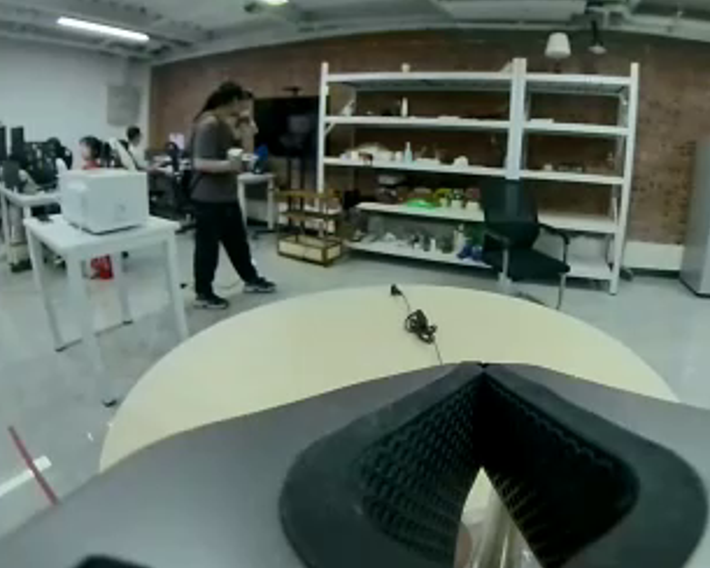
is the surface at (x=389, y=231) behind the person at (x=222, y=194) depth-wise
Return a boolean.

true

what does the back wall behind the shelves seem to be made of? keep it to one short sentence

it seems to be made of brick.

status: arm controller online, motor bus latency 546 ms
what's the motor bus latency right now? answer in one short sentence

the motor bus latency is 546 ms.

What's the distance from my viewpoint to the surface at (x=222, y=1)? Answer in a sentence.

The scene depth at the surface at (x=222, y=1) is 3.35 m.

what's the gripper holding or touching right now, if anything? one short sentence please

it looks like something shiny and metallic is between the fingers, but i can't tell what it is or whether it's gripped.

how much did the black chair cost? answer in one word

unknown

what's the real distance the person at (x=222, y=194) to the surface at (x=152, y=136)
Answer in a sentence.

The 3D distance between the person at (x=222, y=194) and the surface at (x=152, y=136) comes to 4.77 m.

